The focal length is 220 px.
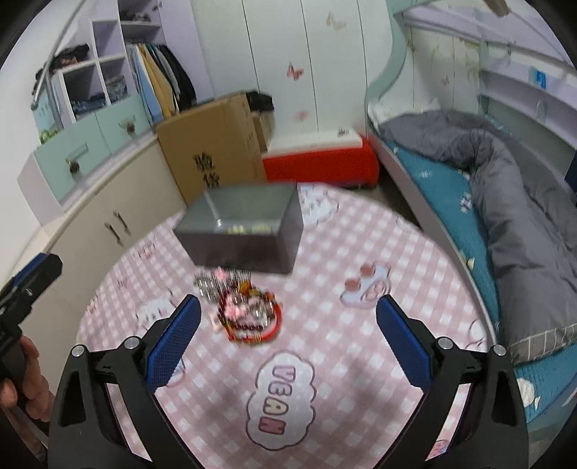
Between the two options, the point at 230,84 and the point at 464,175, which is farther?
the point at 230,84

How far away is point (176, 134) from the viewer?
929 mm

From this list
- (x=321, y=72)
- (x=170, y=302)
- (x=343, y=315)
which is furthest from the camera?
(x=321, y=72)

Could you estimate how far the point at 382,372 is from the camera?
6.20 inches

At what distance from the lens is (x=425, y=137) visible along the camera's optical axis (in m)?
0.978

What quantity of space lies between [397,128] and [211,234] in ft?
4.395

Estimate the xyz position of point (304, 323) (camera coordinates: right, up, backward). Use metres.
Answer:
(0.017, -0.089, -0.211)

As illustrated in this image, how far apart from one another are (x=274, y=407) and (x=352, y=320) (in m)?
0.112

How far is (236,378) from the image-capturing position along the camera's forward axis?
0.177 m

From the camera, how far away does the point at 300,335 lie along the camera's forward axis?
202 mm

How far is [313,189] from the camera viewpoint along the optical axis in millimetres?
371

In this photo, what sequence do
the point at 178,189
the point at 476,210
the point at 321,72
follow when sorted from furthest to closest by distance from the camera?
the point at 321,72
the point at 178,189
the point at 476,210

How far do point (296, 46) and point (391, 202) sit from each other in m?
1.303

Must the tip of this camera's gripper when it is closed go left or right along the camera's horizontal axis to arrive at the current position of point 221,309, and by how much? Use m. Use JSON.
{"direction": "left", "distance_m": 0.074}

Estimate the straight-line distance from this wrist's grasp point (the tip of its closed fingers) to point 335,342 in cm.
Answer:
9.9

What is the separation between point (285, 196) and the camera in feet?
0.962

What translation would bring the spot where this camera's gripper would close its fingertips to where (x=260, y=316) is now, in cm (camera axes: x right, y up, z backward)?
(-3.0, -5.0, -9.4)

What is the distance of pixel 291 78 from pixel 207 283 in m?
1.590

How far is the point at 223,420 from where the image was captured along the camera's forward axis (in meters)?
0.144

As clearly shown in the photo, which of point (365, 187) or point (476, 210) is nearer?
point (476, 210)

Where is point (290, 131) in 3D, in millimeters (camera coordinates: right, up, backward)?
(21, 811, -1610)

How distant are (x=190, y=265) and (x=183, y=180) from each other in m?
0.997

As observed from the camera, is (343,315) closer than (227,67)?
Yes

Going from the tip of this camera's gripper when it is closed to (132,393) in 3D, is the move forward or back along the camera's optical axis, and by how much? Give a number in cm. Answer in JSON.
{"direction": "back", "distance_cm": 9.1}

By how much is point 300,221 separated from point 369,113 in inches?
58.74

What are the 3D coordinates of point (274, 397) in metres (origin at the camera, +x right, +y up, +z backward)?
(-0.011, -0.143, -0.159)

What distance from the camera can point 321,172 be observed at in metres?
1.455
